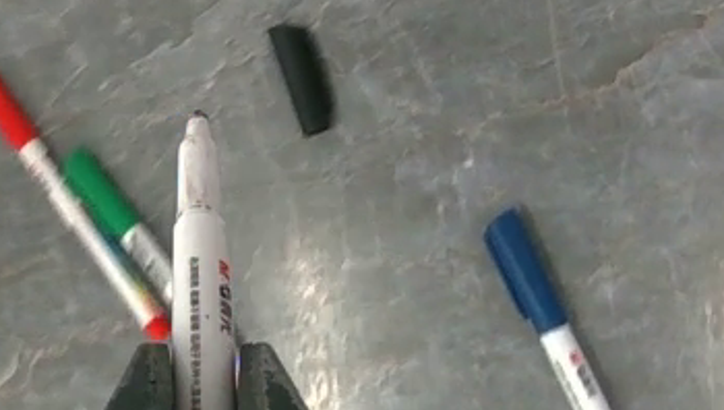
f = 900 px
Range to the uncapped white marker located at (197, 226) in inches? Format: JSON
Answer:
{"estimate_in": 5.8}
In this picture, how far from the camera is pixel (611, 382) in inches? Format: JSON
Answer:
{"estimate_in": 12.1}
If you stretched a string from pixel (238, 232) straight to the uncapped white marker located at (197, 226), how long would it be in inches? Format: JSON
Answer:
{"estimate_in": 7.7}
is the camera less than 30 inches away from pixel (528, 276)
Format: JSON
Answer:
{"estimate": true}
